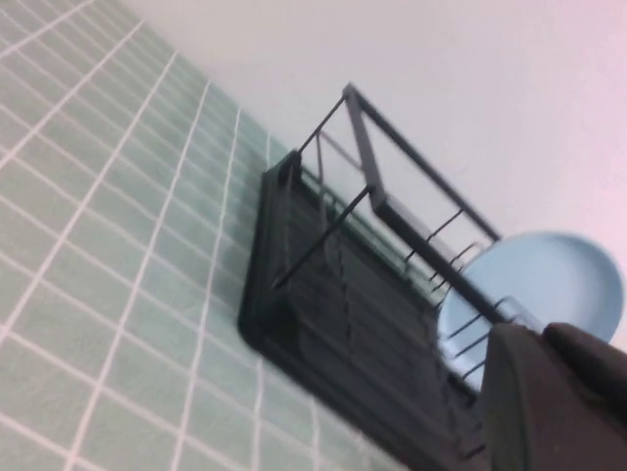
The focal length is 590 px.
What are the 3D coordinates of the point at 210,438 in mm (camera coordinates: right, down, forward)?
(-54, 108, 331)

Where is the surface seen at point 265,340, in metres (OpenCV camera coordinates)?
(-0.029, 0.068, 0.415)

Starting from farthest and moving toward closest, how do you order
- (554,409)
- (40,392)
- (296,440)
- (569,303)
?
1. (569,303)
2. (296,440)
3. (40,392)
4. (554,409)

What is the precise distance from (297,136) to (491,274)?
0.978 feet

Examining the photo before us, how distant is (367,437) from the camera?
17.12 inches

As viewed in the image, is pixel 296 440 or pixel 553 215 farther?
pixel 553 215

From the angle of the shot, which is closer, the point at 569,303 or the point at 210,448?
the point at 210,448

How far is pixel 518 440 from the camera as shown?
0.074 metres

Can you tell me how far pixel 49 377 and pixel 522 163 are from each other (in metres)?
0.617

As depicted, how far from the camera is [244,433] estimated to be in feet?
1.161

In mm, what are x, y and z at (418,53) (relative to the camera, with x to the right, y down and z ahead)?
(129, -220, 693)

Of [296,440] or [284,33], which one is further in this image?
[284,33]

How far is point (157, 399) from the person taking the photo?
1.066 ft

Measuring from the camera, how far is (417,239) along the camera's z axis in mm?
415

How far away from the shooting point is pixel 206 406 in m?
0.347

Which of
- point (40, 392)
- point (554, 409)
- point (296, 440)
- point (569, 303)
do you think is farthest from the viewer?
point (569, 303)

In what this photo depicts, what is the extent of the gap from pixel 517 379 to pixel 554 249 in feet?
1.759

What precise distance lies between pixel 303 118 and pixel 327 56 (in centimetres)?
7.9

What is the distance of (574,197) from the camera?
2.459ft

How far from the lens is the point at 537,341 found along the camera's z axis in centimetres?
10.4

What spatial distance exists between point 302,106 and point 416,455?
443 millimetres

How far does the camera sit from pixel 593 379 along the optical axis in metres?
0.090
